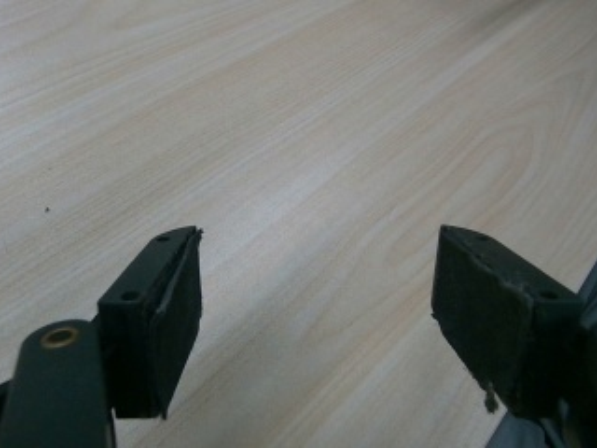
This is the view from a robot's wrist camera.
**Which is nearest the camera out of point (144, 124) and point (541, 30)?
(A) point (541, 30) (B) point (144, 124)**
B

**What's the depth to point (398, 372)?
(A) 14.6 centimetres (B) 29.0 centimetres**
A

**Is point (351, 228) more in the foreground than point (387, 94)?
(A) Yes (B) No**
A

**Please give distance of point (329, 258) from point (398, 372).
(A) 2.9 centimetres (B) 1.7 centimetres (C) 4.9 centimetres**
C

**Of point (252, 101) and point (329, 258), which is a longer way from the camera?
(A) point (252, 101) (B) point (329, 258)**
A

**Distance from point (387, 94) to point (541, 30)?
(A) 9.9 centimetres (B) 21.0 centimetres (C) 14.4 centimetres (D) 6.8 centimetres**
C

